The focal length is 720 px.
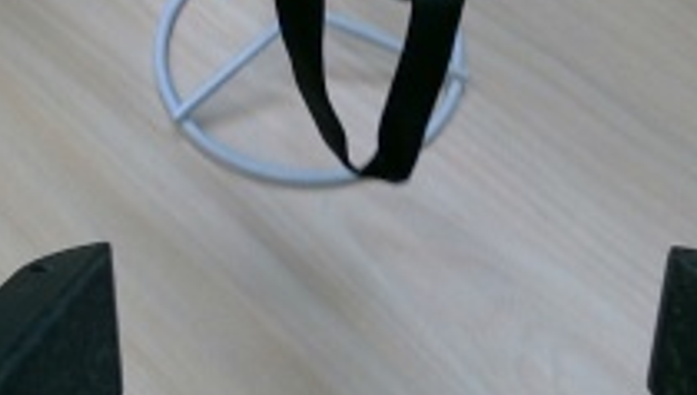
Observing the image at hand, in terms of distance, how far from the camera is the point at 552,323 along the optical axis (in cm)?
27.2

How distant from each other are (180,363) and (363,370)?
2.61 inches

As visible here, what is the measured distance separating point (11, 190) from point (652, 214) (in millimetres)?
259

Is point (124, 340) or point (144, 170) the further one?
point (144, 170)

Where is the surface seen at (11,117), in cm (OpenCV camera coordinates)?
(-14.3, -3.4, 30.2)

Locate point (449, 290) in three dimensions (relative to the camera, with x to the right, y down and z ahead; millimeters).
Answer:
(38, 36, 276)

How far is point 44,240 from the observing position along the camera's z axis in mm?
277

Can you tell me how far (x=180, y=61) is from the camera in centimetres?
31.8

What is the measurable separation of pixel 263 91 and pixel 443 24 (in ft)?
0.524

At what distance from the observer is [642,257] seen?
287 millimetres

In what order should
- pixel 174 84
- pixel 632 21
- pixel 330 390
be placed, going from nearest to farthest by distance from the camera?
pixel 330 390 → pixel 174 84 → pixel 632 21

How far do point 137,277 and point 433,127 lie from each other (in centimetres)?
13.4

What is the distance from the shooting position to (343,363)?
0.852 feet

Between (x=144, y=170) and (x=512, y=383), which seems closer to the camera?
(x=512, y=383)

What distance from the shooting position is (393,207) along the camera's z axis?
29.0cm

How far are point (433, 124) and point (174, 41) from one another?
0.395 feet

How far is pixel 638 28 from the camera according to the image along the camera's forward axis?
1.117 ft

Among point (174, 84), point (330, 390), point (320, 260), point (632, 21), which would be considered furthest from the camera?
point (632, 21)

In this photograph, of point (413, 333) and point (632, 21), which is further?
point (632, 21)

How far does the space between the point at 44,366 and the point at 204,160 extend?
22.7cm

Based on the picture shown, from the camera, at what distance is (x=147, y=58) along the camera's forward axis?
0.319 meters

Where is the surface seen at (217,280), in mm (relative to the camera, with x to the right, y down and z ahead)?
(-50, 32, 272)

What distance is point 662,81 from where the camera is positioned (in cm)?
32.7
